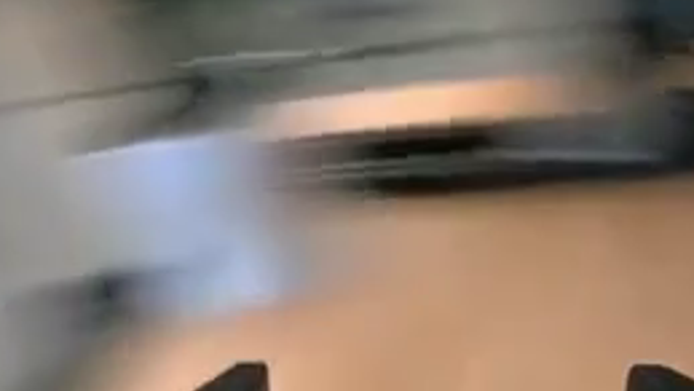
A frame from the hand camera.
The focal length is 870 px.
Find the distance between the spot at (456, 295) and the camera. Roughly 57.3 cm from the viewpoint.
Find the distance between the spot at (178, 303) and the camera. Somewhere near 65.1 cm.
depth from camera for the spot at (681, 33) The camera is 56.7 cm from the spot at (681, 33).
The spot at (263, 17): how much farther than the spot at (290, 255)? 314.8 cm behind.
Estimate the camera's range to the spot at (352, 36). Roughly 370.6 cm from the viewpoint.
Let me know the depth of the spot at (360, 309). It's about 59.4 cm away.
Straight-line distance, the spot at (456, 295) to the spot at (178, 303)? Close to 21.4 cm.
